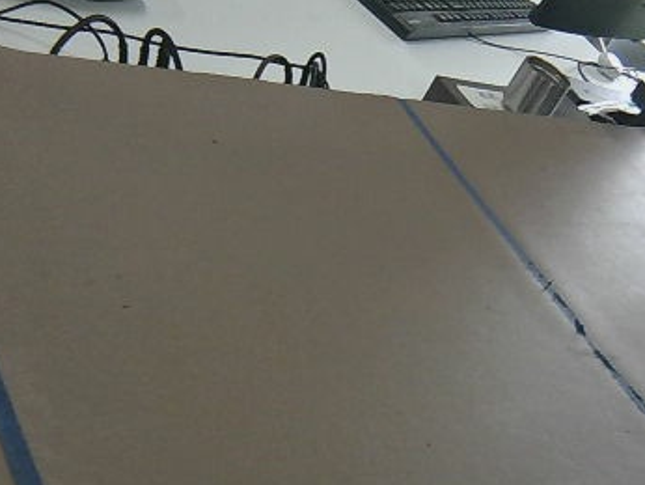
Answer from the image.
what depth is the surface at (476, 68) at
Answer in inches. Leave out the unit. 46.0
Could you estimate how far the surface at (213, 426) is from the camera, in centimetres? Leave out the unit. 39.9
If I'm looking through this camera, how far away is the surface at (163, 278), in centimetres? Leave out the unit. 45.7
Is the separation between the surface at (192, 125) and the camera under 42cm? no
